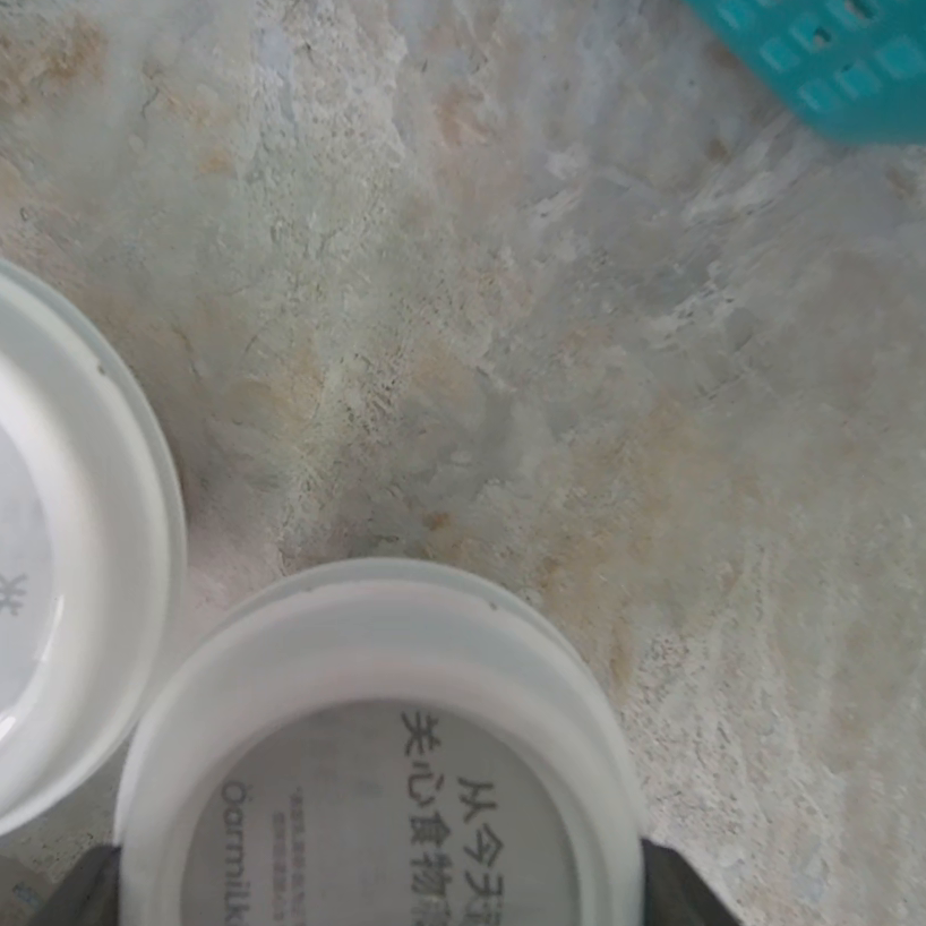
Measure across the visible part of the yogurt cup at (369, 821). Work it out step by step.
Physical size: about 6.3 cm
Edge pixels: (116, 821), (642, 821)
Size in pixels = 642 - 116 = 526 px
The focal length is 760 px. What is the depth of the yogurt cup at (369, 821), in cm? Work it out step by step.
Distance from the camera = focal length * physical size / size in pixels = 760 * 6.3 / 526 = 9.1 cm
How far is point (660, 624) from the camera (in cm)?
16.9
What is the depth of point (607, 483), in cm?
16.7
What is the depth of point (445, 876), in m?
0.092
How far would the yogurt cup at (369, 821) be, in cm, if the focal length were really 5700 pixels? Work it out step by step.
Distance from the camera = focal length * physical size / size in pixels = 5700 * 6.3 / 526 = 68.3 cm
